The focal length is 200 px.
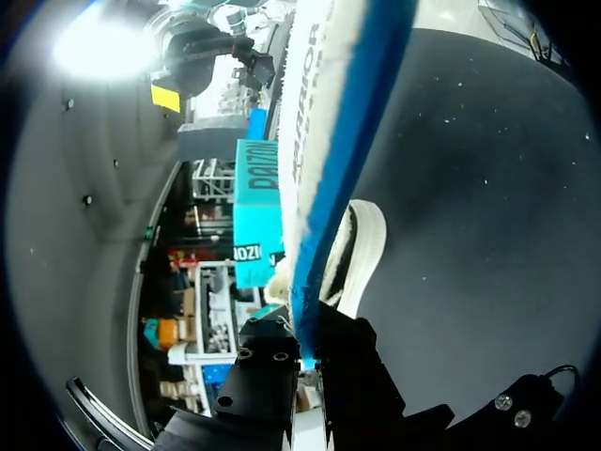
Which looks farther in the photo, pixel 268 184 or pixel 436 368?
pixel 268 184

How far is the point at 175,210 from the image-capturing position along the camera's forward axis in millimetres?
3264

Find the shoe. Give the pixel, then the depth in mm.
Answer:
[362,244], 209 mm

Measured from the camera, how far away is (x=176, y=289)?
6.741ft

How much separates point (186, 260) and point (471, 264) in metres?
2.928

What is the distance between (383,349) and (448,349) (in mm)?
97

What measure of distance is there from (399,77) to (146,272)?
3.313 m

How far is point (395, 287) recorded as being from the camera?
0.196 metres

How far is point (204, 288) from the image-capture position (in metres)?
2.112

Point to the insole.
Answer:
(329,141)

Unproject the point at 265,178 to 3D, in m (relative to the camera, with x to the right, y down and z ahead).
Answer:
(-0.092, -0.116, 0.423)

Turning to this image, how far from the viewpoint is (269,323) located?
0.276ft

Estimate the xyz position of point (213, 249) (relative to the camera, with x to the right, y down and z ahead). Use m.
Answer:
(-1.309, 0.257, 2.573)

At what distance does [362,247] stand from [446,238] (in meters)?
0.092

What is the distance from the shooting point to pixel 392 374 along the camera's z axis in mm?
180

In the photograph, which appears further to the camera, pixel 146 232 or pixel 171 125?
pixel 171 125

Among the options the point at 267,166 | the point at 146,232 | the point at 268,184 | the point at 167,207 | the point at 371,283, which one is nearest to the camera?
the point at 371,283

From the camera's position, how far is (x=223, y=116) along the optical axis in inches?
63.17

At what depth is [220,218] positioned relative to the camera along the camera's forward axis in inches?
142.70
